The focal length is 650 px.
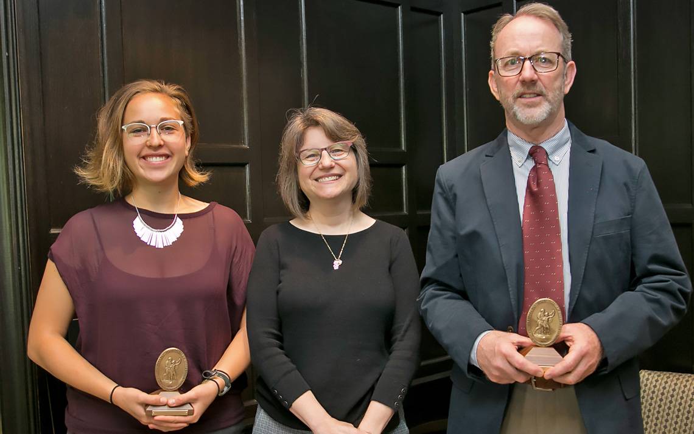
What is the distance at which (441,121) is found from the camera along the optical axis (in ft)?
13.3

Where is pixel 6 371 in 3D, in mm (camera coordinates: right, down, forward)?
(-1279, 582, 2428)

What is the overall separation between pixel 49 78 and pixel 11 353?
1075 mm

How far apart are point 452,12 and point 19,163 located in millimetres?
2682

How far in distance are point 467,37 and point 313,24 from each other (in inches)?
42.3

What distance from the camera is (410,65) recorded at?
388cm

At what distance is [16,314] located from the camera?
2.44 m

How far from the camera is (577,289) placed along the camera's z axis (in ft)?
5.75

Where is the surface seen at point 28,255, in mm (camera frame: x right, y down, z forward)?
(-1220, 148, 2480)

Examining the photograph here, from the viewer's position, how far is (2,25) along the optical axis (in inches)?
95.1

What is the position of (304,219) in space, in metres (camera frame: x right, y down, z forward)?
(-0.15, 0.01, 2.23)

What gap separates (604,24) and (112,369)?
2.87 metres

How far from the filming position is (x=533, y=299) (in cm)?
178

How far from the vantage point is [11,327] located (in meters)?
2.43

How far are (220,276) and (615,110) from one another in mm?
2278

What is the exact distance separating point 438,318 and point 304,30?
2030mm

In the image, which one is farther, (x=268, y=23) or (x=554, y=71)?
(x=268, y=23)

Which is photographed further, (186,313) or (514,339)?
(186,313)

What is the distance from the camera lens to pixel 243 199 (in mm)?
3141

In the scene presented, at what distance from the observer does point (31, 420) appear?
2.46 m

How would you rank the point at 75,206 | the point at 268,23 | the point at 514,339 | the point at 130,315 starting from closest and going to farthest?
the point at 514,339 < the point at 130,315 < the point at 75,206 < the point at 268,23

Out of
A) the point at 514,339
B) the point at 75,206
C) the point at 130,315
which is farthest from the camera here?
the point at 75,206

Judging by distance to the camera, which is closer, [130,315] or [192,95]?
[130,315]
